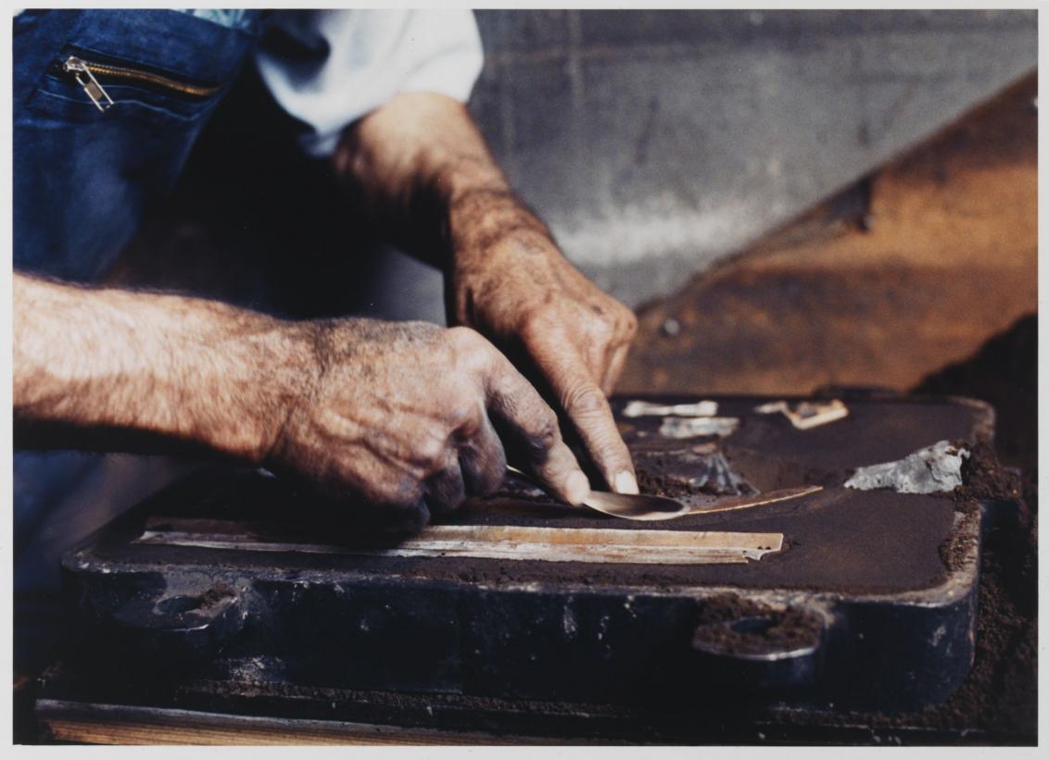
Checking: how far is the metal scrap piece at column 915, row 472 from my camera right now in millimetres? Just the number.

716

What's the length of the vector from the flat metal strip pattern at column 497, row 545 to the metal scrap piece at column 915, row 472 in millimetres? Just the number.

203

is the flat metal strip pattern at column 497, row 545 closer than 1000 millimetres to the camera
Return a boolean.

true

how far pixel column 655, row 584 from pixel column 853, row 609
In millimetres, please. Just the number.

78

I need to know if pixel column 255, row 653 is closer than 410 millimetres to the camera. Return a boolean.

false

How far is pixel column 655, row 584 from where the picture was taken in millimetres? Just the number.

614

